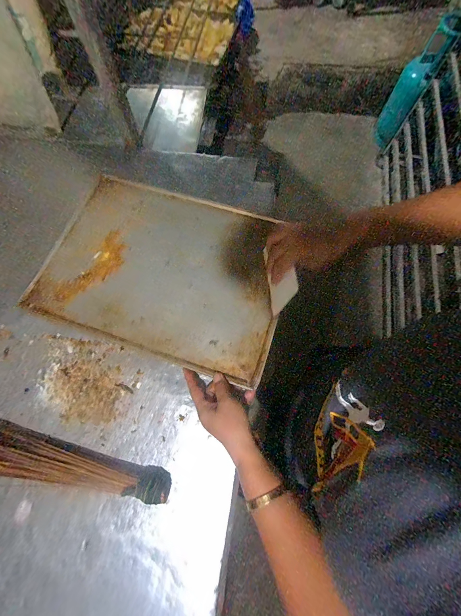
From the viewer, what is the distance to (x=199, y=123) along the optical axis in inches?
30.22

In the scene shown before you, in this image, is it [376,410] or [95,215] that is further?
[95,215]

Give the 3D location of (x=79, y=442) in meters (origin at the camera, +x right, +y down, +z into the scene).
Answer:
(-0.234, 0.207, 0.398)

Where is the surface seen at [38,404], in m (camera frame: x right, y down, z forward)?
(-0.307, 0.154, 0.413)

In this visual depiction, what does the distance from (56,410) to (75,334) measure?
126 mm

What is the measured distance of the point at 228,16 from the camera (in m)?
1.172

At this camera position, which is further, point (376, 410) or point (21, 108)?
point (21, 108)

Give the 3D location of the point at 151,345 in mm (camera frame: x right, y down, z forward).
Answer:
(-132, 63, 431)

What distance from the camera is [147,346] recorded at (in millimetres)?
430

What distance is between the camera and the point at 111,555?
0.345m

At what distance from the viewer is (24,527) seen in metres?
0.403

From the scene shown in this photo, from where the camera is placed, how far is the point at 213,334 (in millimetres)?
440

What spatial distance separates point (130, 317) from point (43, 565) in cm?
38.6

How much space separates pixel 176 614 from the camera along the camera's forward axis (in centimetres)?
32.9

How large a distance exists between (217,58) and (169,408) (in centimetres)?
138.4

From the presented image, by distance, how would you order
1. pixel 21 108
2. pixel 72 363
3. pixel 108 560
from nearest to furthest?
pixel 108 560, pixel 72 363, pixel 21 108

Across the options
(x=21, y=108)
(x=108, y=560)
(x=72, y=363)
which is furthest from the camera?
(x=21, y=108)

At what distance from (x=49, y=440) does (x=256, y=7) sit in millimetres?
2831

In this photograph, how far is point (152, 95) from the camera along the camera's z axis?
781 millimetres

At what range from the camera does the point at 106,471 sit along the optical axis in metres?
0.367

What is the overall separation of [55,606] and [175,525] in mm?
197

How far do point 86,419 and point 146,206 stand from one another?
0.411m

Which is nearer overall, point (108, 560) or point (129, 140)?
point (108, 560)
